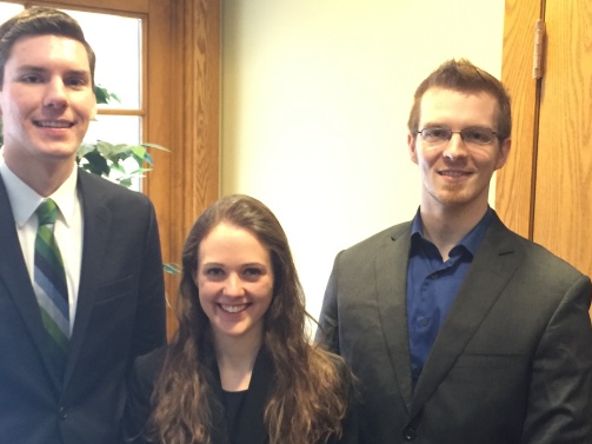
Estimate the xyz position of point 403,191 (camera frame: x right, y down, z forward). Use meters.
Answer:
(0.31, -0.09, 2.10)

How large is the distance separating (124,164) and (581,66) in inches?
65.0

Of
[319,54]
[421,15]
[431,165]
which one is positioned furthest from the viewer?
[319,54]

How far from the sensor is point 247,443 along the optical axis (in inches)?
50.7

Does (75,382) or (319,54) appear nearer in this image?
(75,382)

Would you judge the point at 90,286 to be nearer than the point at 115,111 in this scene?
Yes

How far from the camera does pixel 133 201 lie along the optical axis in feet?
4.87

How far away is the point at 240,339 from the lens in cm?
136

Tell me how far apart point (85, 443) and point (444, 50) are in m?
1.34

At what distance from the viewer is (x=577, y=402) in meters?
1.20

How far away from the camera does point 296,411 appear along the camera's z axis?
4.24ft

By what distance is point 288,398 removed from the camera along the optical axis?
4.27 feet

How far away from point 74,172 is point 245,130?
1373 mm

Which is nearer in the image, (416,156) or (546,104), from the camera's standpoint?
(416,156)

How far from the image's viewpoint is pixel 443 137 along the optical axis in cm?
131

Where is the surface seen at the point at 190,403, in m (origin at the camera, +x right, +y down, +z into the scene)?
(-0.19, 0.32, 1.28)

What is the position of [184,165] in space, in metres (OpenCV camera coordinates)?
(-0.43, -0.22, 2.79)

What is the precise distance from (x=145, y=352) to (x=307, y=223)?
1.07 m

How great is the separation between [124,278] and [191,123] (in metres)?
1.42

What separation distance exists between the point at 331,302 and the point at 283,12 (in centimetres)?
139

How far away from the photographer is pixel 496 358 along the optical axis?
4.08 ft

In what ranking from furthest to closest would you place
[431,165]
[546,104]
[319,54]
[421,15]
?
[319,54], [421,15], [546,104], [431,165]

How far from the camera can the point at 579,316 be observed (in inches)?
48.6
